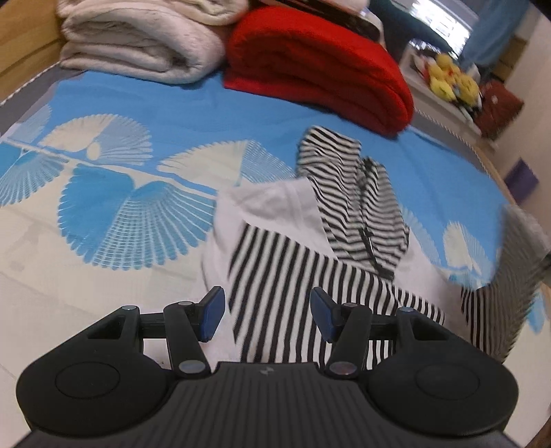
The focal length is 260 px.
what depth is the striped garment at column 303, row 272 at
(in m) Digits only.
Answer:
0.348
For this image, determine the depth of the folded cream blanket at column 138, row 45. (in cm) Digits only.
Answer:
48.8
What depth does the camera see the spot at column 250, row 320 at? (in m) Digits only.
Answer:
0.291
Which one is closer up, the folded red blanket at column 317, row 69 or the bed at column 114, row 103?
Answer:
bed
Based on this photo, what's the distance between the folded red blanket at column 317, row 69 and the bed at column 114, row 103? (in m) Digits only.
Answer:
0.506
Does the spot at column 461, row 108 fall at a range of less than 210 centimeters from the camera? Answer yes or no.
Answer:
yes
